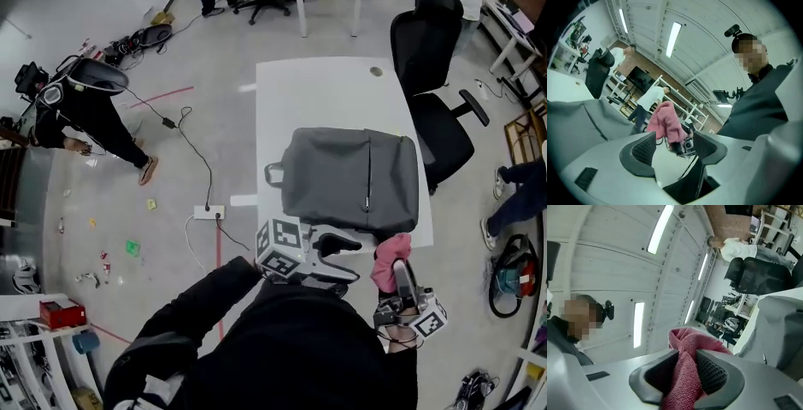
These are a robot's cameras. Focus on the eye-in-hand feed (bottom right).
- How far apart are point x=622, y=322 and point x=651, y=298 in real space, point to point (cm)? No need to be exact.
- I get 103 centimetres.
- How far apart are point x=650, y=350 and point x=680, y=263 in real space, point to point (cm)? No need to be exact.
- I get 347 centimetres.
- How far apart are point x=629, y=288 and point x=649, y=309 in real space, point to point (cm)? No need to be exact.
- I get 92 centimetres.
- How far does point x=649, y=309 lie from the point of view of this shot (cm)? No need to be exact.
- Point x=649, y=309 sits about 253 centimetres away.
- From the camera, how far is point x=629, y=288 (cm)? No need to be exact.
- Roughly 179 centimetres.
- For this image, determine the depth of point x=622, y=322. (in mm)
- Roughly 1961 millimetres from the viewpoint.
